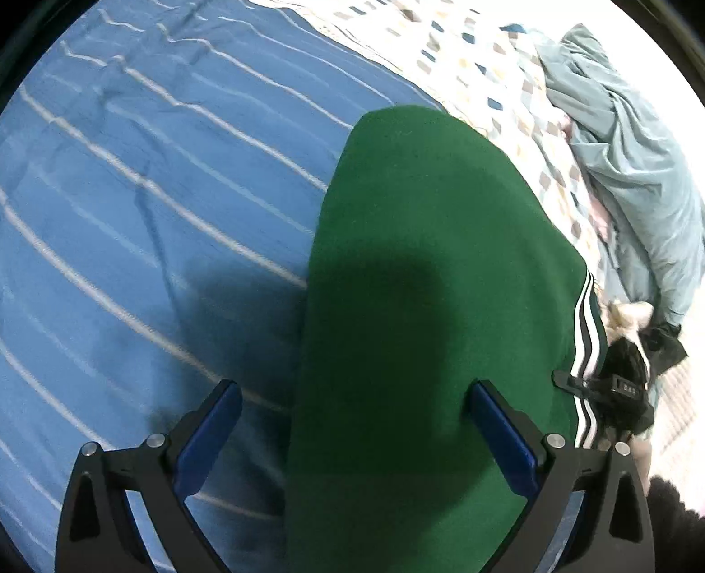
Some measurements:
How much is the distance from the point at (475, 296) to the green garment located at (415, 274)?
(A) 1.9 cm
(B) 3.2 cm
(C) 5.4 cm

(B) 3.2 cm

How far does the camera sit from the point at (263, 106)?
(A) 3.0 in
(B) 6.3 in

(B) 6.3 in

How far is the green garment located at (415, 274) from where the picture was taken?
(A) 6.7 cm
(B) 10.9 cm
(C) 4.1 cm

(B) 10.9 cm

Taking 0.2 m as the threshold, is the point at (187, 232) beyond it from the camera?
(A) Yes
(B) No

(B) No

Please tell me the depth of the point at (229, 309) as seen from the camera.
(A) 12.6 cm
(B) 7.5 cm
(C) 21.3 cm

(A) 12.6 cm

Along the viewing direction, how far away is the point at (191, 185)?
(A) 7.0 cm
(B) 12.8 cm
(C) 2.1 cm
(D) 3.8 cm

(B) 12.8 cm

